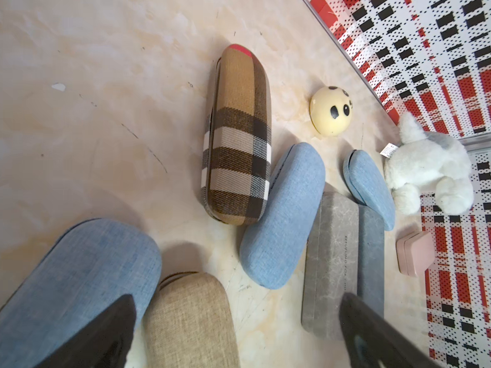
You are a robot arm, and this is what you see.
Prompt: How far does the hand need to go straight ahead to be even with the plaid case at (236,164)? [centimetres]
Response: 9.6cm

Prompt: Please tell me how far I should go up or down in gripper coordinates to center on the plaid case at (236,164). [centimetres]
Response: 2.5cm up

